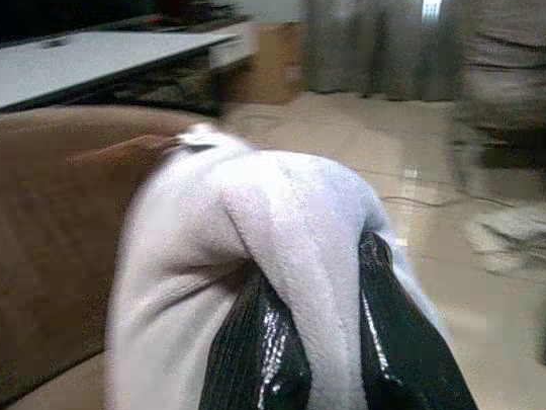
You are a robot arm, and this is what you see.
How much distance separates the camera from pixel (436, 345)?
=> about 6.2 centimeters
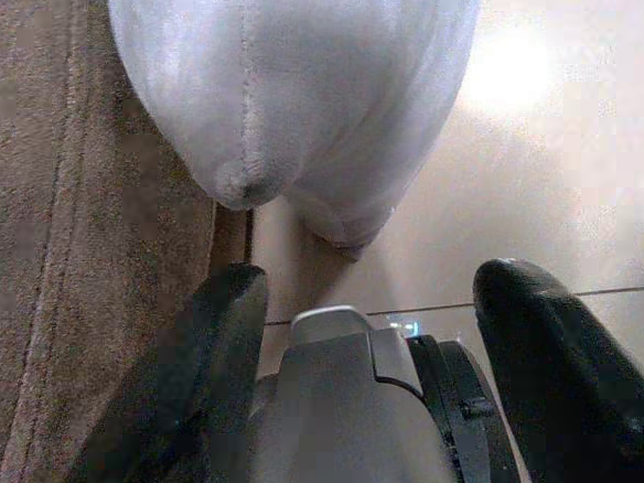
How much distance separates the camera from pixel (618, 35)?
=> about 43.2 centimeters
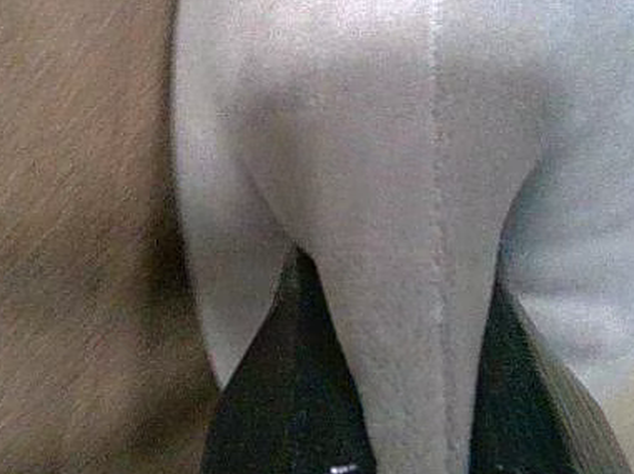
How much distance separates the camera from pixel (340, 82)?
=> about 6.6 centimeters
